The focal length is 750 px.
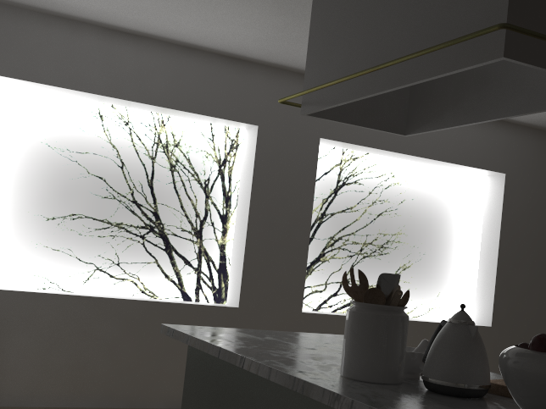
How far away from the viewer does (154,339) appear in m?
4.86

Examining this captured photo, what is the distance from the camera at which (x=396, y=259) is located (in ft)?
20.3

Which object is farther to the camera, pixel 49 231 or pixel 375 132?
pixel 375 132

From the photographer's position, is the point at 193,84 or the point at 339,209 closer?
the point at 193,84

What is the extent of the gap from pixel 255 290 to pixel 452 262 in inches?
81.7

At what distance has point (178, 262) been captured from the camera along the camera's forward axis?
17.6 ft

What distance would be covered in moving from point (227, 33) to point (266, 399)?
2848mm

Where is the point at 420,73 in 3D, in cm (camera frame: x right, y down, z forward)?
(35, -31, 180)

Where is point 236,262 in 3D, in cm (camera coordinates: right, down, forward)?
(-26, 40, 526)

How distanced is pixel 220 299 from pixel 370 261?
1.33m

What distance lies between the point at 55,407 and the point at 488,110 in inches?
135

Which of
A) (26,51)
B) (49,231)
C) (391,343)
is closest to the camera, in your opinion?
(391,343)

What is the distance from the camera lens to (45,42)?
4.62 metres

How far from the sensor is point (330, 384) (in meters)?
1.89

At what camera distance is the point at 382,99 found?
8.13 ft

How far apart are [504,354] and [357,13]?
1.01 metres

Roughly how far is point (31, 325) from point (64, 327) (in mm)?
196

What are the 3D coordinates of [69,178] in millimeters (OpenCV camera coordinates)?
(-1357, -174, 5056)

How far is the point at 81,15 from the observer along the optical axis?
180 inches

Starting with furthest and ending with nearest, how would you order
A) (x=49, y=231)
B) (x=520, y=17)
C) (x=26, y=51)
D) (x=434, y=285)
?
(x=434, y=285) → (x=49, y=231) → (x=26, y=51) → (x=520, y=17)

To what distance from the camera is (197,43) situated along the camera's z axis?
4.90 m

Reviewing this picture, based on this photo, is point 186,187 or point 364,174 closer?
point 186,187

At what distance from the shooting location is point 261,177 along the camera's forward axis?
17.1 feet
